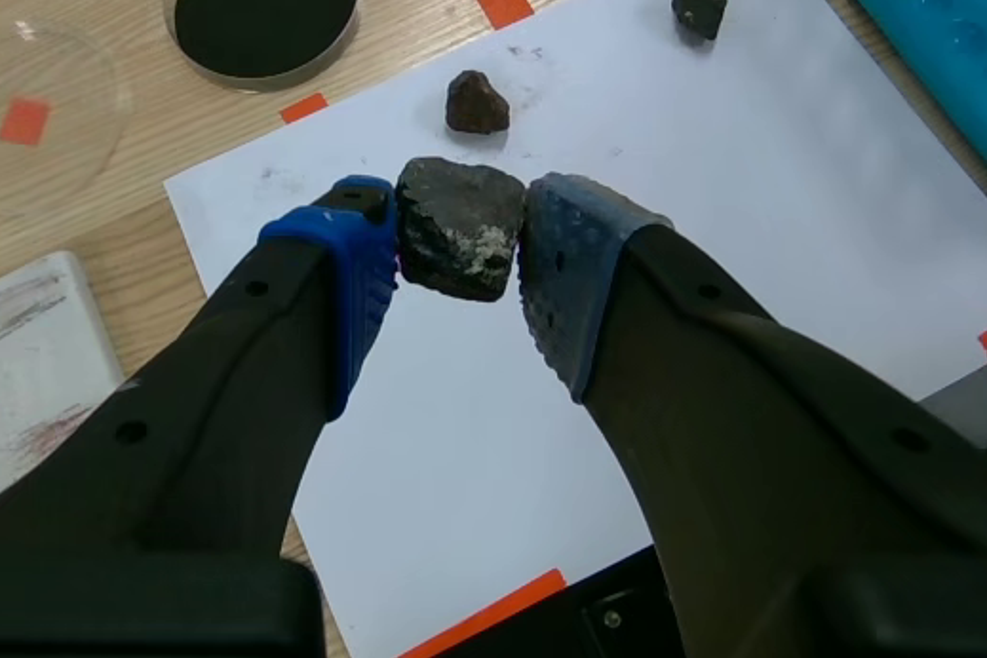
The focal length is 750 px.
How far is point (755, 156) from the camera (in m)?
0.31
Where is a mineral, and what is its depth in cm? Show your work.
Position in the image: (457, 225)
Edge pixels: (442, 294), (466, 167)
Apparent size = sqrt((466 - 442)^2 + (294 - 167)^2) = 129 px
Physical size: about 2.5 cm
Depth = focal length * physical size / apparent size = 750 * 2.5 / 129 = 14.5 cm
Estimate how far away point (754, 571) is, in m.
0.08
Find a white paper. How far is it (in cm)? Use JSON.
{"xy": [733, 244], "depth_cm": 29.8}
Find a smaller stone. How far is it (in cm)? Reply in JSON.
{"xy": [476, 103], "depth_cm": 30.4}
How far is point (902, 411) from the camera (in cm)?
7.5
